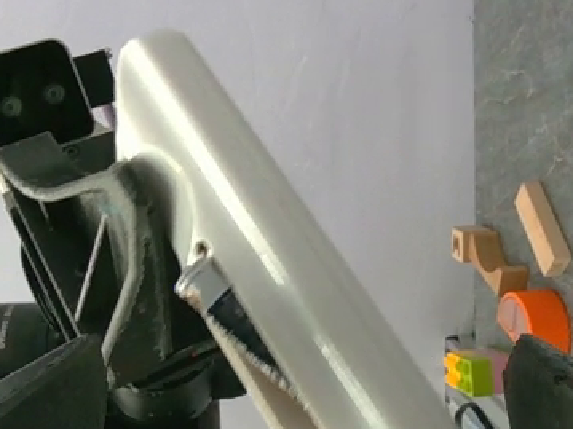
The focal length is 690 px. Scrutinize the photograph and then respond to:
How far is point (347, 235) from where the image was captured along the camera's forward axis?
0.75 metres

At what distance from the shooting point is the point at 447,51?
73.7cm

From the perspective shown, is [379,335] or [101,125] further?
[101,125]

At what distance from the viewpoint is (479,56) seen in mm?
647

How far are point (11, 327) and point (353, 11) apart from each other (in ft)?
1.74

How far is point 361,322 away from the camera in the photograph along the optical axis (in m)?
0.13

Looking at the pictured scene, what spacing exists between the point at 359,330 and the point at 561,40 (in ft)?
1.41

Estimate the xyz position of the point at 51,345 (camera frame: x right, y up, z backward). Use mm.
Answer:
(-101, -57, -298)

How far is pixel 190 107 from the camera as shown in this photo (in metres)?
0.16

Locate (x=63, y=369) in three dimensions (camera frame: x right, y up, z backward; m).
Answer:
(-0.040, -0.028, -0.123)

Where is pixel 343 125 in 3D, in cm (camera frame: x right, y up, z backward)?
(6.2, 9.3, -73.7)

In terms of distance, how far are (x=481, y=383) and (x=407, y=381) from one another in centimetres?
49.1

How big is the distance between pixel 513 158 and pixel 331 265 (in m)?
0.48

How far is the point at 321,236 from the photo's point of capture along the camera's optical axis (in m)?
0.14

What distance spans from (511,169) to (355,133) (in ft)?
0.65

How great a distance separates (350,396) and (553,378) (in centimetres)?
3.6

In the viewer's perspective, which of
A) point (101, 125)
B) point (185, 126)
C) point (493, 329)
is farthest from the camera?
point (493, 329)

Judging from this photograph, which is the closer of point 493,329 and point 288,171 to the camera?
point 493,329

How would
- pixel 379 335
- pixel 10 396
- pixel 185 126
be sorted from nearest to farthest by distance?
pixel 10 396 < pixel 379 335 < pixel 185 126

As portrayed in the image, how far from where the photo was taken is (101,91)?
301 millimetres

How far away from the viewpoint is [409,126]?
74.4cm

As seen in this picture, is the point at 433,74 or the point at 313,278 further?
the point at 433,74

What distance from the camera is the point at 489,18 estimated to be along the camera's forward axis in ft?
2.03
